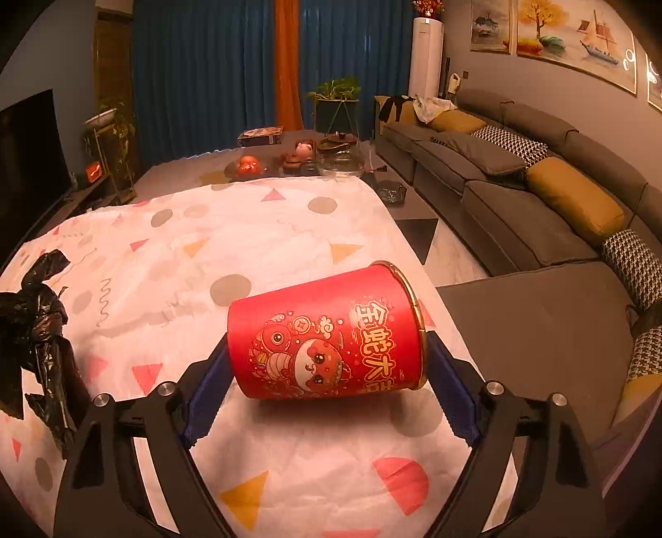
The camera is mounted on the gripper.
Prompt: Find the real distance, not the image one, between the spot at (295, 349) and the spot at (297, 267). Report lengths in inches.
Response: 4.4 in

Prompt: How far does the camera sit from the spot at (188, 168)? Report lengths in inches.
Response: 87.5 in

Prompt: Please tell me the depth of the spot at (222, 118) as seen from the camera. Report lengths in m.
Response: 2.323 m

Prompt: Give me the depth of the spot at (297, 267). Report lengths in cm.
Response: 20.2 cm

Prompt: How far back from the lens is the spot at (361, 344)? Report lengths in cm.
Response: 9.7 cm

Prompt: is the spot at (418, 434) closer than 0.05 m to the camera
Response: no

